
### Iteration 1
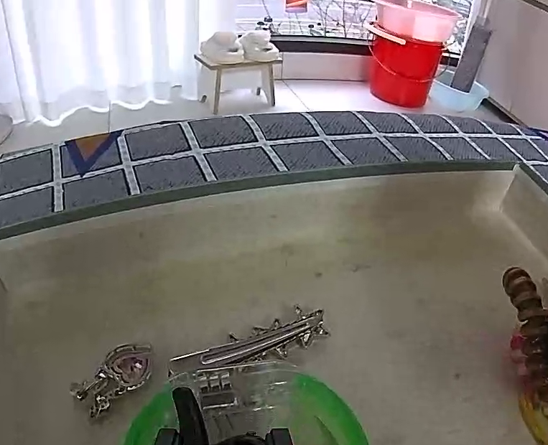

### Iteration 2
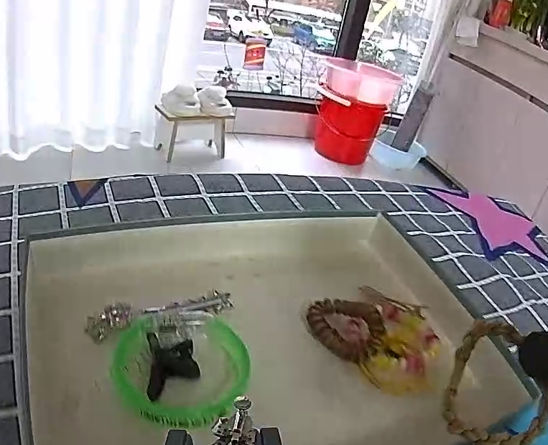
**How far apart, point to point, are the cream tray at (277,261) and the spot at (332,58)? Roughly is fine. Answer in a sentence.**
The cream tray at (277,261) and the spot at (332,58) are 187 centimetres apart.

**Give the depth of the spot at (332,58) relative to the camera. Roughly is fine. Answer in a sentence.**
The estimated depth of the spot at (332,58) from the camera is 200 centimetres.

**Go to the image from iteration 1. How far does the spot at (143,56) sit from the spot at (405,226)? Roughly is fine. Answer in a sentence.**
A string stretched from the spot at (405,226) to the spot at (143,56) would measure 159 centimetres.

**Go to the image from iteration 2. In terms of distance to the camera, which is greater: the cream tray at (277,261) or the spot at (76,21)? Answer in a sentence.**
Seen from the camera, of the cream tray at (277,261) and the spot at (76,21) the further one is the spot at (76,21).

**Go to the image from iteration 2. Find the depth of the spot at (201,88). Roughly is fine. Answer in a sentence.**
The distance between the lens and the spot at (201,88) is 175 centimetres.

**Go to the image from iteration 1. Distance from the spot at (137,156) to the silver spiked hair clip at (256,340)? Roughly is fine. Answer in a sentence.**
In the real scene, the silver spiked hair clip at (256,340) and the spot at (137,156) are separated by 16 centimetres, point to point.

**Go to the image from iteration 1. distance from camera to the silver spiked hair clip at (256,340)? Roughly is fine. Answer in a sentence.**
The z-distance from the camera to the silver spiked hair clip at (256,340) is 15 centimetres.

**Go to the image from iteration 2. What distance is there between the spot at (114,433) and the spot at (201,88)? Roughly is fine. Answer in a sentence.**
The distance of the spot at (114,433) from the spot at (201,88) is about 170 centimetres.

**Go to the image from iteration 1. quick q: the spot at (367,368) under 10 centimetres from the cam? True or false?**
false

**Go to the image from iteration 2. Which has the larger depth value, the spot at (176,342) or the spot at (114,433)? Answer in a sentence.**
Of the spot at (176,342) and the spot at (114,433), the more distant from the viewpoint is the spot at (176,342).

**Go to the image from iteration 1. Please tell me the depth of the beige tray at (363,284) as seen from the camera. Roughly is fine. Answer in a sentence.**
The beige tray at (363,284) has a depth from the camera of 19 centimetres.

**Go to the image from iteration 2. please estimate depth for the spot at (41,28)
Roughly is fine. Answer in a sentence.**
From the lens, the spot at (41,28) is about 140 centimetres away.

